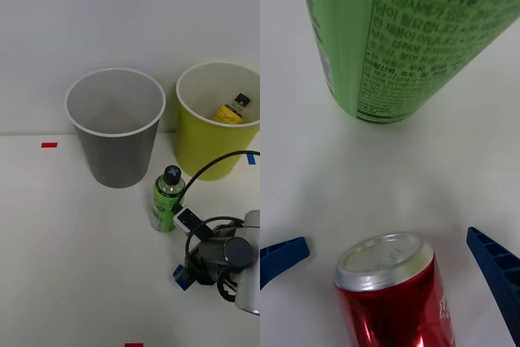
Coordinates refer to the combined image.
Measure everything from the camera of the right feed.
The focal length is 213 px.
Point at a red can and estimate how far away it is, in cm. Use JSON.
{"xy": [390, 298], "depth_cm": 8.4}
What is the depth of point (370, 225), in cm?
13.5
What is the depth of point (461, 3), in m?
0.04
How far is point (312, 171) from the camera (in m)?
0.13
